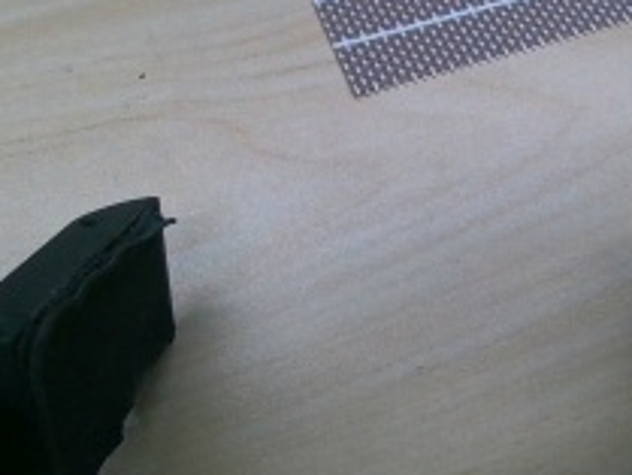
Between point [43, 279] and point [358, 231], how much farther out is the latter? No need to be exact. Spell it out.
Four centimetres.
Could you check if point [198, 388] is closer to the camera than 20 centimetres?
Yes.
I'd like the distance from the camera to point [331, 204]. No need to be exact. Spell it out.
Eleven centimetres.
